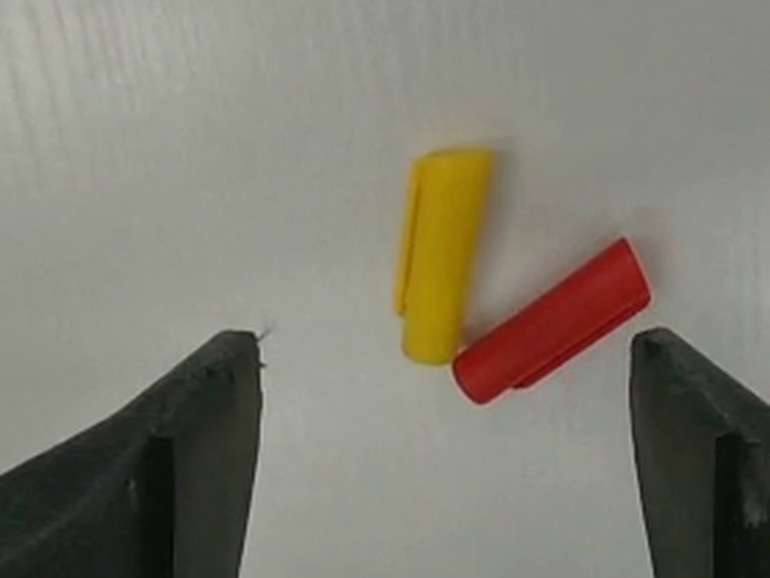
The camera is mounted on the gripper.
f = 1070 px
For the yellow cap at pixel <448, 183>, the stationary target, which direction must the red cap at pixel <605, 291> be moved horizontally in the image?
(1) left
(2) right
1
As seen in the frame, should the red cap at pixel <605, 291> be carried up or down to reach the yellow cap at pixel <448, 183>?
(1) up
(2) down
1
Quick check: is the red cap at pixel <605, 291> narrow enough for fingers that open to 27 millimetres?
(1) Yes
(2) No
1
